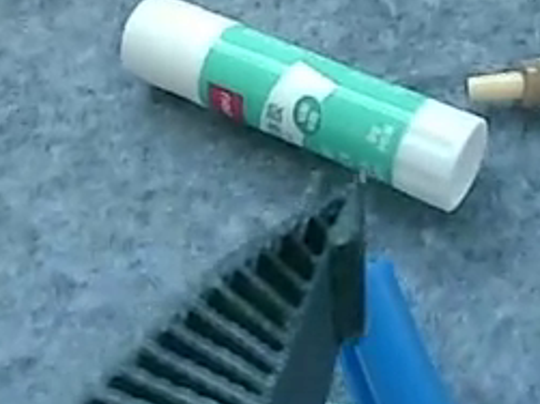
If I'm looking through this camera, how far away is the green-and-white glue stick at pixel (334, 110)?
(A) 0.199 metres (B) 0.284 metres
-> (A)
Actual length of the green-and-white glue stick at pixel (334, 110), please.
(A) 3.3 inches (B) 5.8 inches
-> (A)
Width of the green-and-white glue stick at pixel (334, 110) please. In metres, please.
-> 0.020 metres
